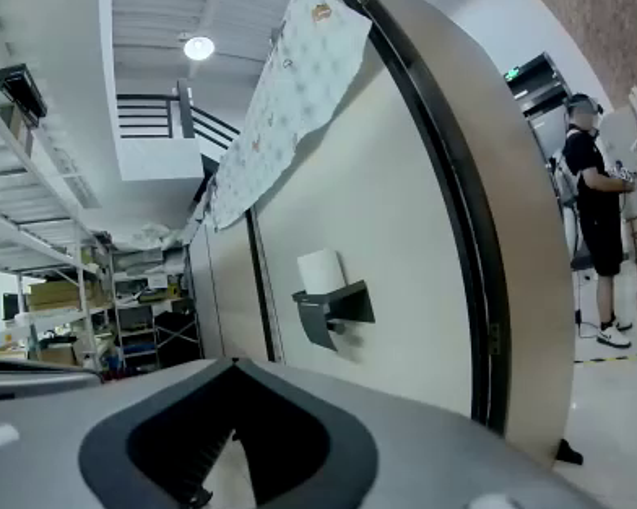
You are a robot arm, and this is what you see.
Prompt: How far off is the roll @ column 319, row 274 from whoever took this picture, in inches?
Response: roughly 22.3 in

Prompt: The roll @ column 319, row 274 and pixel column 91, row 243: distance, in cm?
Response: roughly 294.7 cm

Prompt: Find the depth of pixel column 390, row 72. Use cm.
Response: roughly 37.5 cm

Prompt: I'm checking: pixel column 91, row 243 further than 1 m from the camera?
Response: yep

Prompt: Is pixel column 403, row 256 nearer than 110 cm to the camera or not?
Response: yep

